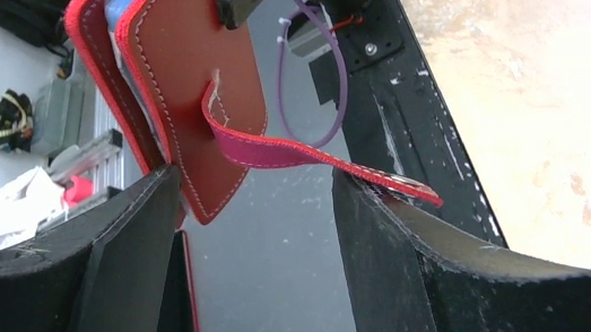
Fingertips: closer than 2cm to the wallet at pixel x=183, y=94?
no

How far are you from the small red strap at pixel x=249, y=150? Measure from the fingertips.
about 1.7cm

